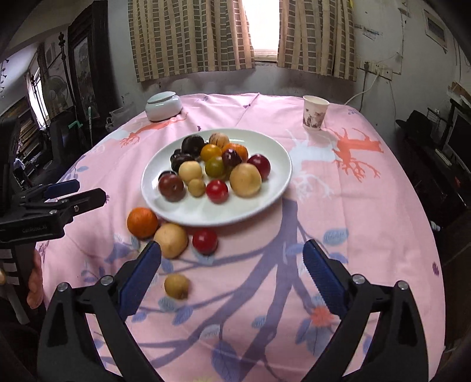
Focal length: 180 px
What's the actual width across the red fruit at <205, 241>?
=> 3.1 cm
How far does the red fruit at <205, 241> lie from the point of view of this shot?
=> 20.3 cm
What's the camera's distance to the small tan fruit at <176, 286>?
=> 16.6 cm
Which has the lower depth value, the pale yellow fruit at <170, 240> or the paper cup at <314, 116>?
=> the pale yellow fruit
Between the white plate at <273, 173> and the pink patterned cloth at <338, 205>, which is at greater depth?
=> the white plate
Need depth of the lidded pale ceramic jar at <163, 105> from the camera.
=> 53.6 cm
